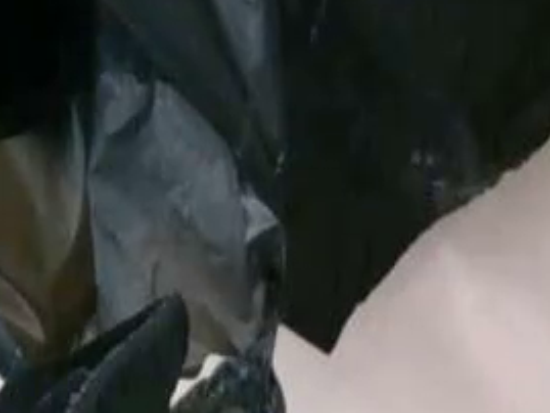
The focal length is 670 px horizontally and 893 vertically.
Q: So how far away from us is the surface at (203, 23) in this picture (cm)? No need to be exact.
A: 21 cm
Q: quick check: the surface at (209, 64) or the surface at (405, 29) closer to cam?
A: The surface at (209, 64)
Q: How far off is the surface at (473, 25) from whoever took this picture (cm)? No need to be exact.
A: 32 cm
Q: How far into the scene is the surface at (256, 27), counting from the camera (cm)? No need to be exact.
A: 22 cm
